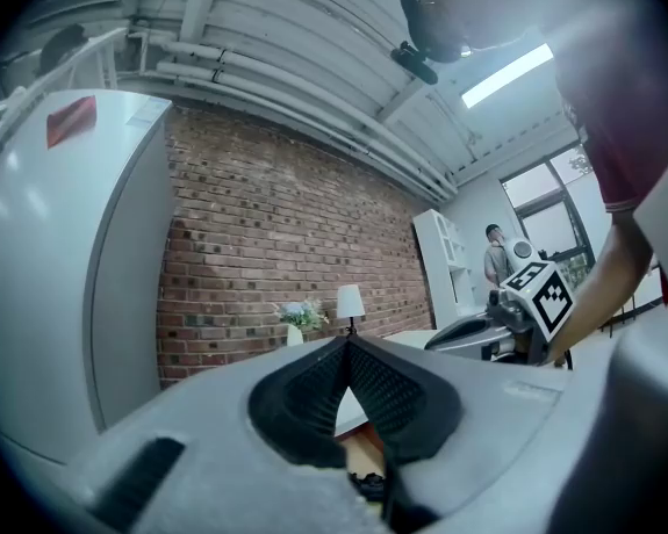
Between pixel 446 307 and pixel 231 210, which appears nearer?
pixel 231 210

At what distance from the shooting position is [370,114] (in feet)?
4.888

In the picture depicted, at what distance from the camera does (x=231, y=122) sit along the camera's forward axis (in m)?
0.966

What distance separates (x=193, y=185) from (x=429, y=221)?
2062 millimetres

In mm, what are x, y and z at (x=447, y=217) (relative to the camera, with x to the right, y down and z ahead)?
(1926, -816, 2570)

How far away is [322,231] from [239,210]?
21.63 inches

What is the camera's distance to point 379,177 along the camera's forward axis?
185.6 cm

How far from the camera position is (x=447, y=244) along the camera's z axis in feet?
5.694

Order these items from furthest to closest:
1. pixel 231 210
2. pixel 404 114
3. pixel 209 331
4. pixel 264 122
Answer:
pixel 404 114, pixel 264 122, pixel 231 210, pixel 209 331

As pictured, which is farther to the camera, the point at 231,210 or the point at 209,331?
the point at 231,210

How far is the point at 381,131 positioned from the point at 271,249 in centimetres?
146.7

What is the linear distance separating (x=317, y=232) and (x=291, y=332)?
683 millimetres

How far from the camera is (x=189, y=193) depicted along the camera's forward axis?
75.8cm

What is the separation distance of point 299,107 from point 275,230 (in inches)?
40.92

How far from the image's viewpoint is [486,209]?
2.086 metres

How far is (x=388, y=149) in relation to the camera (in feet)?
5.169

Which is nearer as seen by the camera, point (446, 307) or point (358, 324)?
point (358, 324)

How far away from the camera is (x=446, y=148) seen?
1.900 m

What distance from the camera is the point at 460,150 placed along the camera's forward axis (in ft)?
6.299

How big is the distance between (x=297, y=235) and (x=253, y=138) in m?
0.835

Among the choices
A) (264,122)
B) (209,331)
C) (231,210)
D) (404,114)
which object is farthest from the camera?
(404,114)

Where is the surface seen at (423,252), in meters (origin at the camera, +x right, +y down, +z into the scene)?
(0.978, -0.151, 1.783)

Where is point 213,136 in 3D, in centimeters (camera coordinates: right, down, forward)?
(-83.3, -87.2, 87.3)
